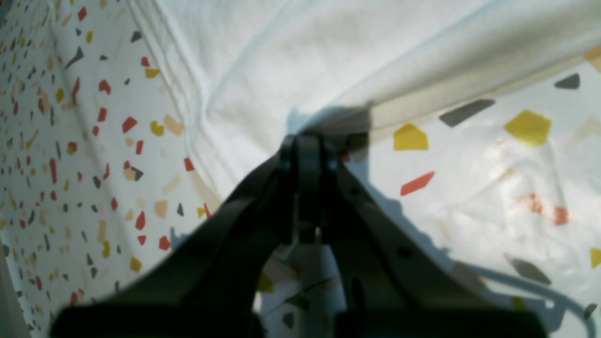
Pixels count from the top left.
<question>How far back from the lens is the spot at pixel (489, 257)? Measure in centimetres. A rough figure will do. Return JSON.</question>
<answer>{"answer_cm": 9}</answer>
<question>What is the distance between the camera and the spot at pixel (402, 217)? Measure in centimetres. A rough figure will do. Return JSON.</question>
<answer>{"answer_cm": 11}</answer>
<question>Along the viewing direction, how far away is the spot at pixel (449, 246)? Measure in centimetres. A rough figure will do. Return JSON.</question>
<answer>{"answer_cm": 10}</answer>
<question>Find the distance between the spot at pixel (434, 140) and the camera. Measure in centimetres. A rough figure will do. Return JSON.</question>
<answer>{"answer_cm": 10}</answer>
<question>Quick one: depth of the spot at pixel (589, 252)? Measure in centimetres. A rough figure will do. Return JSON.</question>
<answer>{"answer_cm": 8}</answer>
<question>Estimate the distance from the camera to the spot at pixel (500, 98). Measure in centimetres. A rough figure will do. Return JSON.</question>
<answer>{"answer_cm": 9}</answer>
